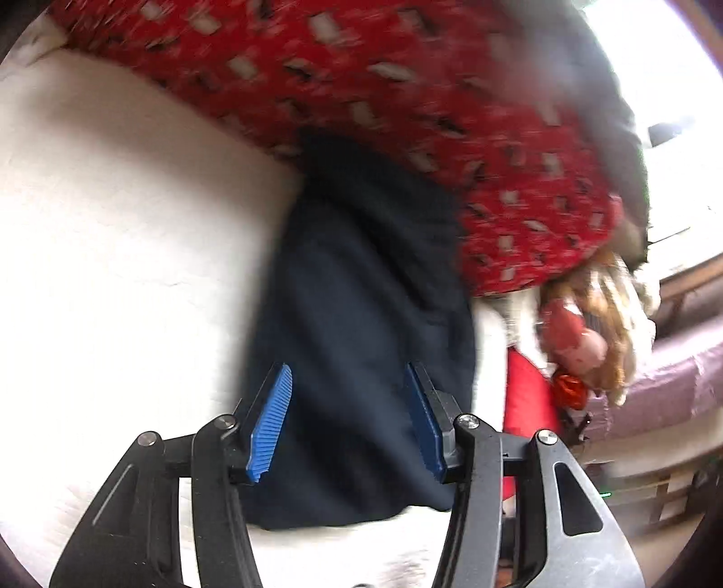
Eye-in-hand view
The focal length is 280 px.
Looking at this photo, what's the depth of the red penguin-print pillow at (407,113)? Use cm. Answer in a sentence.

The camera is separated from the red penguin-print pillow at (407,113) by 21.5 cm.

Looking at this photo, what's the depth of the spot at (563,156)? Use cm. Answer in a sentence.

The camera is separated from the spot at (563,156) by 20.4 cm.

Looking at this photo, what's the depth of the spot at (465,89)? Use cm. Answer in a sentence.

The camera is separated from the spot at (465,89) by 17.9 cm.

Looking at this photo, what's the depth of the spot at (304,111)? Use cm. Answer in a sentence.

The camera is separated from the spot at (304,111) by 22.6 cm.

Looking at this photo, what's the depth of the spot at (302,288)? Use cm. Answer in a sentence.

The camera is separated from the spot at (302,288) by 18.9 cm.

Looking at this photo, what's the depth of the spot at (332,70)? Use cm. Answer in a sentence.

The camera is separated from the spot at (332,70) by 18.5 cm.

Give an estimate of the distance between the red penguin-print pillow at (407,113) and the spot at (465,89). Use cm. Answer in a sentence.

The direct distance between the red penguin-print pillow at (407,113) and the spot at (465,89) works out to 6.1 cm.

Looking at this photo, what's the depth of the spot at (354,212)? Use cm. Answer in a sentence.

The scene depth at the spot at (354,212) is 23.2 cm.

